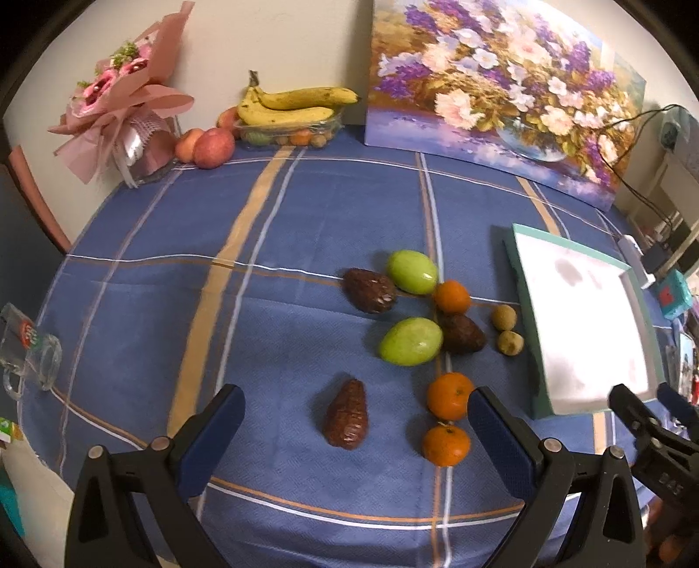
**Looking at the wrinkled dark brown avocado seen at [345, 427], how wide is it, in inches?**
1 in

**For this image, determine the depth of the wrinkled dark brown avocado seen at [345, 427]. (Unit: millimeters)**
172 mm

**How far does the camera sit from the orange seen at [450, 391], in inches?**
7 in

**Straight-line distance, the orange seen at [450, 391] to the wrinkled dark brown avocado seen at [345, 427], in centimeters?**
8 cm

